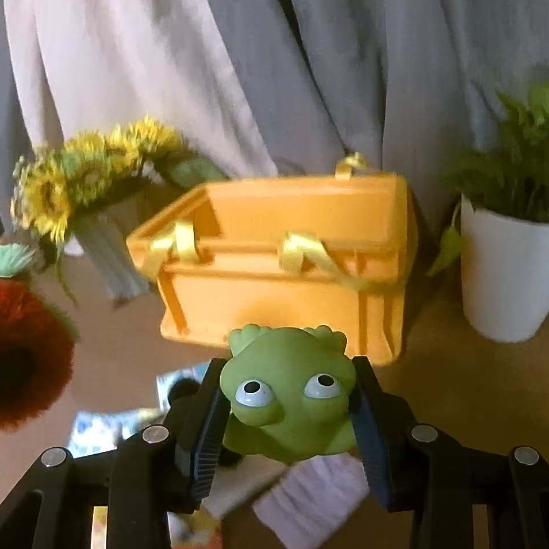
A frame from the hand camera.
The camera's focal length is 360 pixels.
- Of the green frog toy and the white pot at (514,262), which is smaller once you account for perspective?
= green frog toy
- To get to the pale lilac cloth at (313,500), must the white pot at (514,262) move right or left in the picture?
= left
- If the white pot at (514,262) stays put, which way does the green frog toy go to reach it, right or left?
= right
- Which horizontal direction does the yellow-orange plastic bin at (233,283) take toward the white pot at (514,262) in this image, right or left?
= right
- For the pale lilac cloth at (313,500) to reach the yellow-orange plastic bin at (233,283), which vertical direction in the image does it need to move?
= up
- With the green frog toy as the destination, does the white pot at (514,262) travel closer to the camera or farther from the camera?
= closer
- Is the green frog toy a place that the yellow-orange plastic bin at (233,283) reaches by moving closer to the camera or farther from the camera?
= closer
